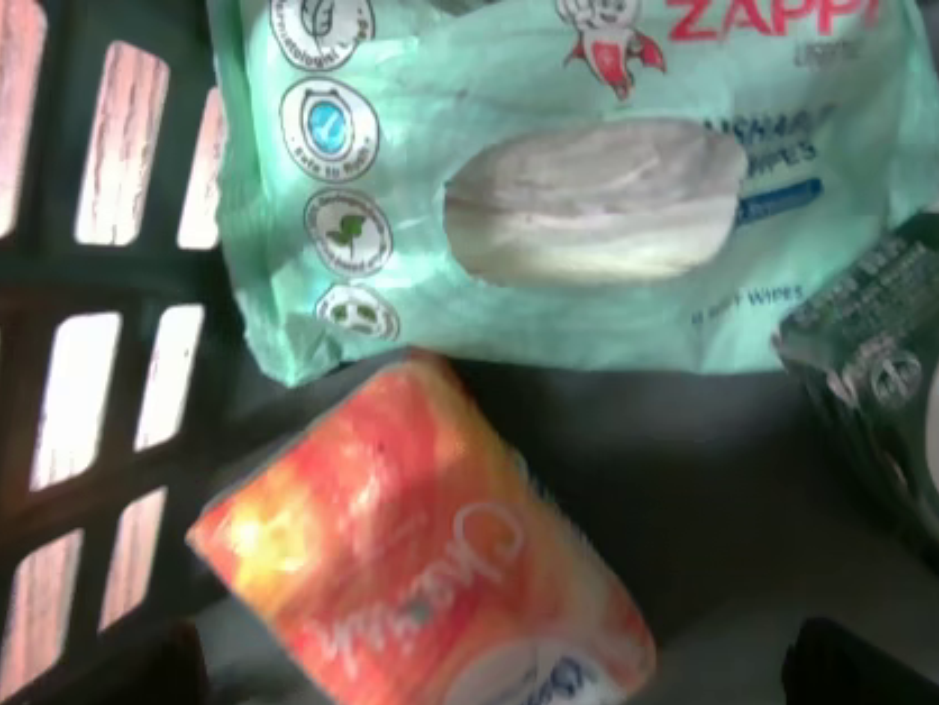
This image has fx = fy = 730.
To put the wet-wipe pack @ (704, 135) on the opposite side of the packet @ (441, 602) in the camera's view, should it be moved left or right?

left

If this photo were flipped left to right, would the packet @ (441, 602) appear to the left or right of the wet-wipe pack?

right

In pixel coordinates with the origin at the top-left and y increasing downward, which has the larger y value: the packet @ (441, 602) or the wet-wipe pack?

the packet

